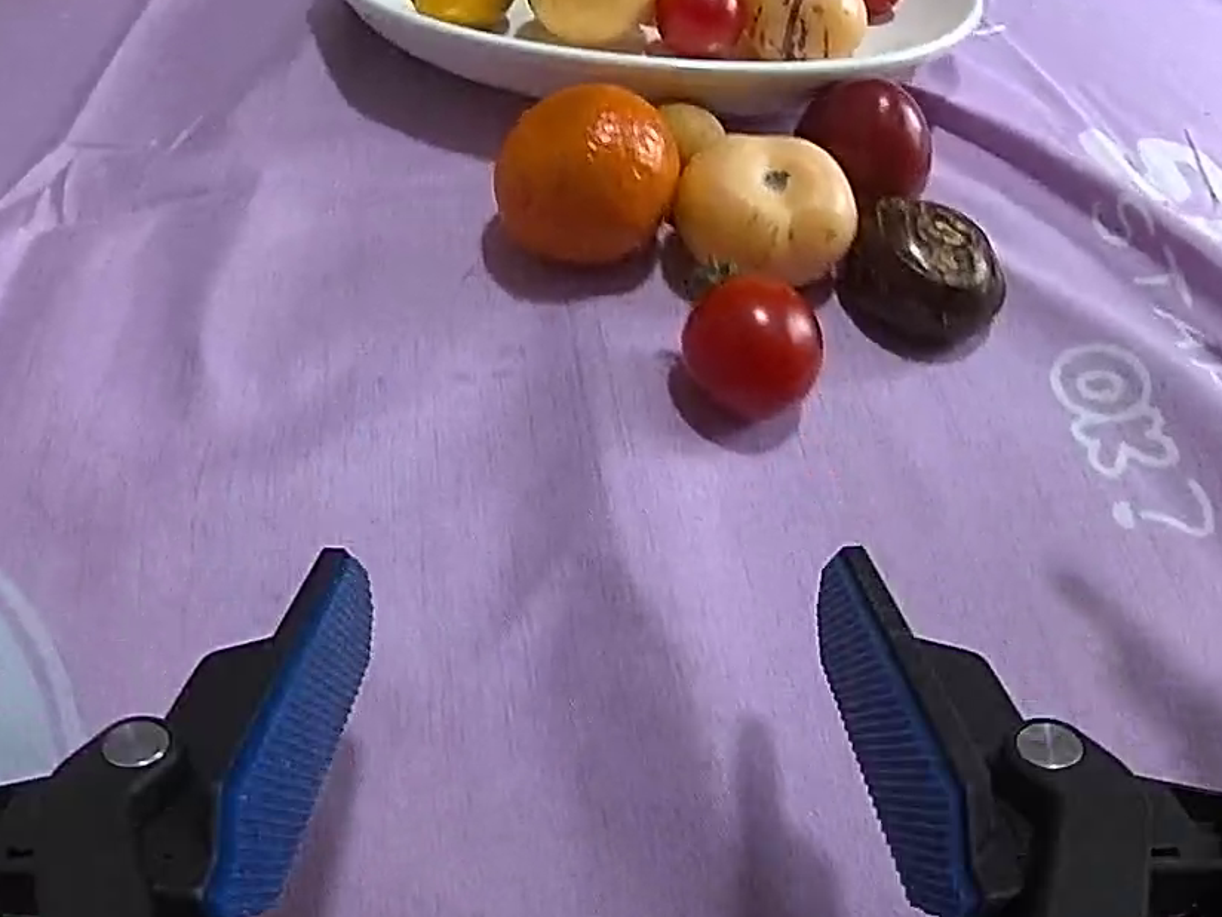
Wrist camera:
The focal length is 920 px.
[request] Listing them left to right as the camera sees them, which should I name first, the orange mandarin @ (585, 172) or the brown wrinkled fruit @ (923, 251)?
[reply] the orange mandarin
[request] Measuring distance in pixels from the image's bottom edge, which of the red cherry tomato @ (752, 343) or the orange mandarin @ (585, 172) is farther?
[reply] the orange mandarin
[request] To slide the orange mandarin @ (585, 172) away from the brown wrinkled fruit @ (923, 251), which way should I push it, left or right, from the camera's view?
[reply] left
